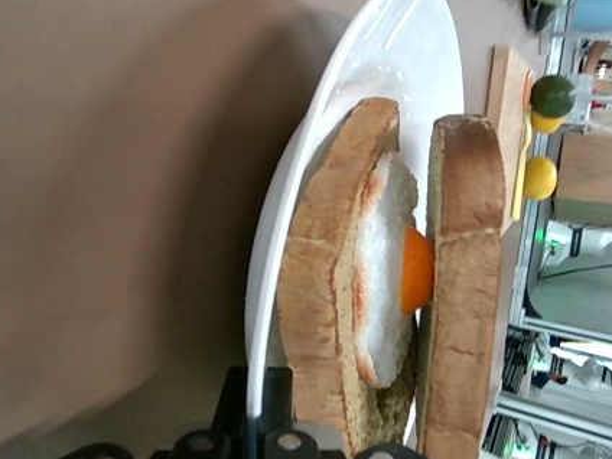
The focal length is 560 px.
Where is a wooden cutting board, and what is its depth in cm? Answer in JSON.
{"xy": [511, 74], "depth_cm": 64.1}
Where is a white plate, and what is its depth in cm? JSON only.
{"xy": [396, 52], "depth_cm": 22.3}
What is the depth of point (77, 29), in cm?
11.9
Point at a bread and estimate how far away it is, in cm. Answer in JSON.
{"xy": [459, 347], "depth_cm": 17.9}
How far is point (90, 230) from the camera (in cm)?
13.0
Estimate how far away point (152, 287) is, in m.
0.15
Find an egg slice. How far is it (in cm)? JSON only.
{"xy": [393, 264], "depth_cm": 19.8}
